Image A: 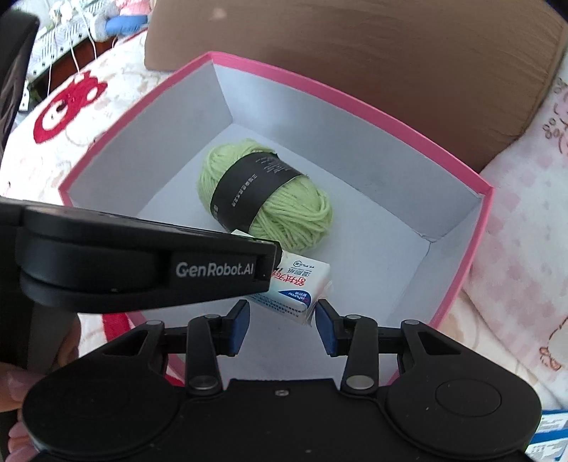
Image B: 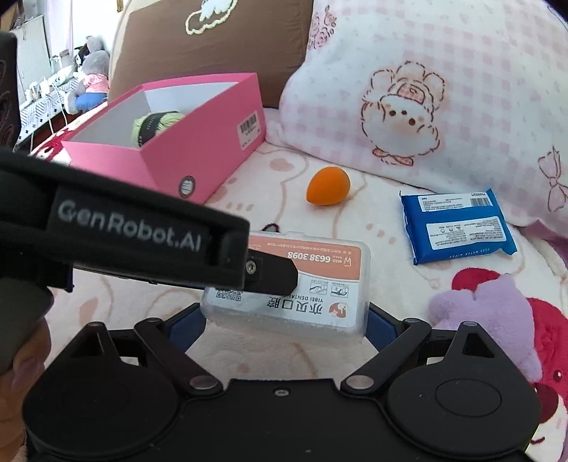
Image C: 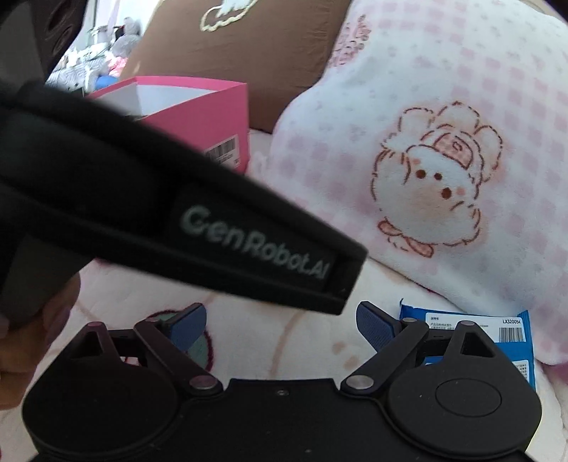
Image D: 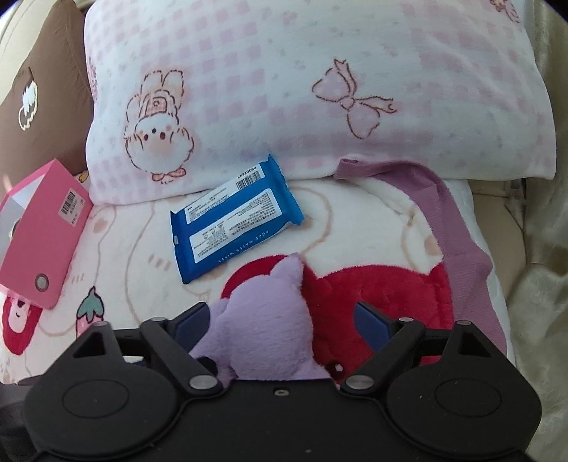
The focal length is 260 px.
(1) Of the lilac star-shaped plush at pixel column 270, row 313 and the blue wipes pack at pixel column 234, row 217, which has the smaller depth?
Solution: lilac star-shaped plush
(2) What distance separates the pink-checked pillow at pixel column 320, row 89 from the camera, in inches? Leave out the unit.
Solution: 8.0
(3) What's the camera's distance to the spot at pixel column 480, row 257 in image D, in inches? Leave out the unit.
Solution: 6.5
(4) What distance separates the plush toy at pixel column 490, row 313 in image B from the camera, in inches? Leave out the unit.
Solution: 5.7
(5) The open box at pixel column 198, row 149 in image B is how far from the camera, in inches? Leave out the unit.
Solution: 10.6
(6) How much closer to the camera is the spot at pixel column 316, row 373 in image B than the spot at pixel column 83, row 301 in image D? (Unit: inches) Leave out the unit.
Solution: 3.3
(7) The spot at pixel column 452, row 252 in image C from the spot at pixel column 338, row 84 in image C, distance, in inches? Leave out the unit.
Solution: 7.5
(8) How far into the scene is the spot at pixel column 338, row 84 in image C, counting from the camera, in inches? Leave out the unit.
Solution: 8.9
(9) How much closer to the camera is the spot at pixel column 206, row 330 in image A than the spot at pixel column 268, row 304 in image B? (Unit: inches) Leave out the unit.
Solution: 1.4
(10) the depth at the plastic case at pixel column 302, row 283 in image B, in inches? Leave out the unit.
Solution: 4.9
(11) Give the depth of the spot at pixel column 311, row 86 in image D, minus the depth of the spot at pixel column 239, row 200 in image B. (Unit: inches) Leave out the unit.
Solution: -4.0
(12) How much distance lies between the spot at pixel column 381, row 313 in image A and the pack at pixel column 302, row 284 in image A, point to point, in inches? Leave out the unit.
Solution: 4.8
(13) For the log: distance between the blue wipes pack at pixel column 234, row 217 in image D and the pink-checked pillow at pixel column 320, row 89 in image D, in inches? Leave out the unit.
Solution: 5.4
